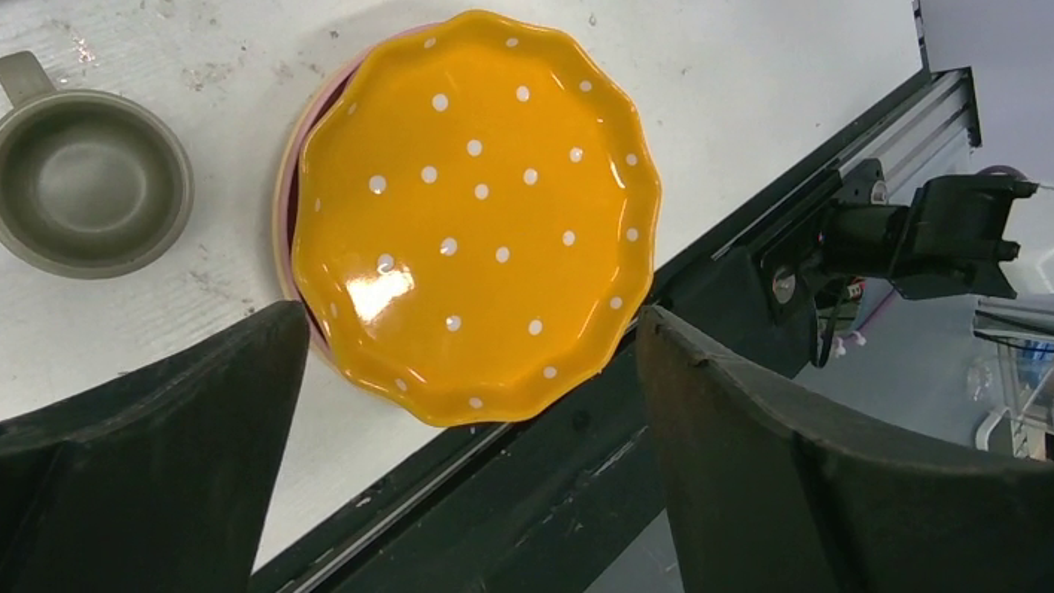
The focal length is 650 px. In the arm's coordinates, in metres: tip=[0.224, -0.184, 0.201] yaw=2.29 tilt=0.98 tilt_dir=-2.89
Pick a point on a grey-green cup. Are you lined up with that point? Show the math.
Grey-green cup: at (85, 175)
Going straight down, the gripper lands at: (294, 268)
Error right in the picture: about -0.073 m
Error up in the picture: about 0.038 m
Picture right, in the arm's axes = (cos(yaw), sin(yaw)) = (cos(2.29), sin(2.29)) = (-0.659, 0.752)
Picture up, in the arm's axes = (-sin(yaw), cos(yaw)) = (-0.752, -0.659)
Move = error right * picture right + error up * picture up = -0.073 * (-0.659, 0.752) + 0.038 * (-0.752, -0.659) = (0.020, -0.080) m
New position = tip + move = (0.224, -0.184) + (0.020, -0.080) = (0.244, -0.264) m
Length of the move = sqrt(0.020^2 + (-0.080)^2) = 0.082 m
Lined up (within 0.02 m)? 0.082 >= 0.02, so no
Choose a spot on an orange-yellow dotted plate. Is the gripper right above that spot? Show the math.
Orange-yellow dotted plate: at (480, 189)
Going straight down, the gripper lands at: (294, 268)
Error right in the picture: about 0.092 m
Error up in the picture: about 0.035 m
Picture right, in the arm's axes = (cos(yaw), sin(yaw)) = (cos(2.29), sin(2.29)) = (-0.659, 0.752)
Picture up, in the arm's axes = (-sin(yaw), cos(yaw)) = (-0.752, -0.659)
Move = error right * picture right + error up * picture up = 0.092 * (-0.659, 0.752) + 0.035 * (-0.752, -0.659) = (-0.087, 0.046) m
New position = tip + move = (0.224, -0.184) + (-0.087, 0.046) = (0.137, -0.138) m
Length of the move = sqrt((-0.087)^2 + 0.046^2) = 0.098 m
Lined up (within 0.02 m)? 0.098 >= 0.02, so no
